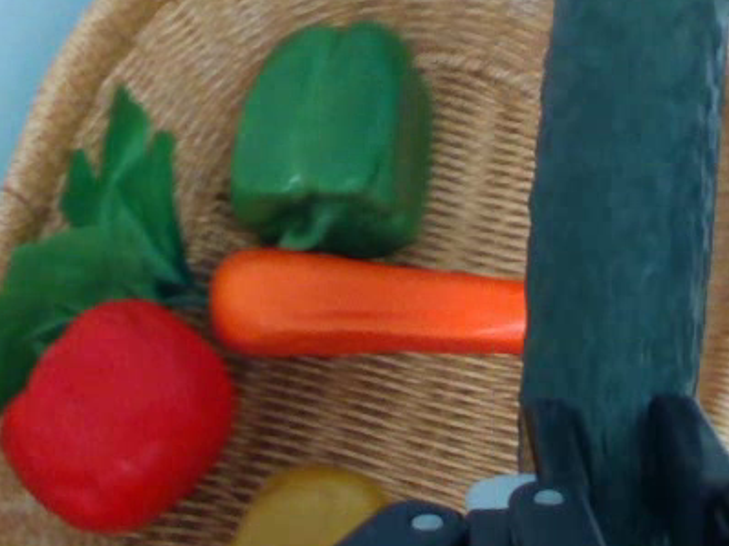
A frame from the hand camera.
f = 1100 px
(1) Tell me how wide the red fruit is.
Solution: about 6.8cm
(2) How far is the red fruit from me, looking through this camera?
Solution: about 37.3cm
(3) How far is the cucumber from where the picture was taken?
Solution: about 18.9cm
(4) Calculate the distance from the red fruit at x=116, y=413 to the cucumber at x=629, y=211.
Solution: about 23.7cm
